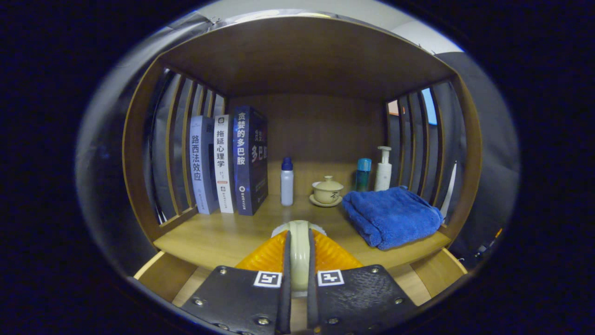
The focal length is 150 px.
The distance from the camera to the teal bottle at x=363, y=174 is 39.3 centimetres.
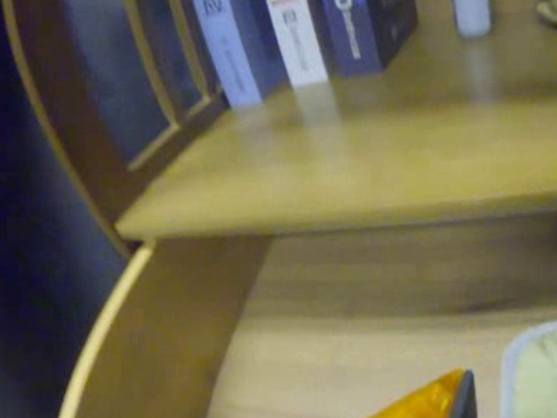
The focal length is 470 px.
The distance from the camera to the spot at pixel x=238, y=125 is 36.1 centimetres.
